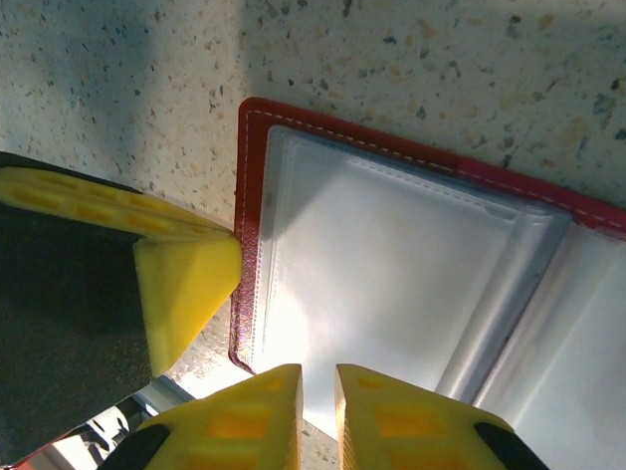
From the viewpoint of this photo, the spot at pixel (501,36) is 7 cm away.
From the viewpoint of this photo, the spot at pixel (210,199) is 14 cm away.
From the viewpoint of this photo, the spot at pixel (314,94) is 10 cm away.
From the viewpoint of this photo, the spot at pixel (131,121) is 15 cm away.
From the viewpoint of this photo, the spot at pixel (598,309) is 7 cm away.
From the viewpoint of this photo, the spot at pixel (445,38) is 8 cm away.
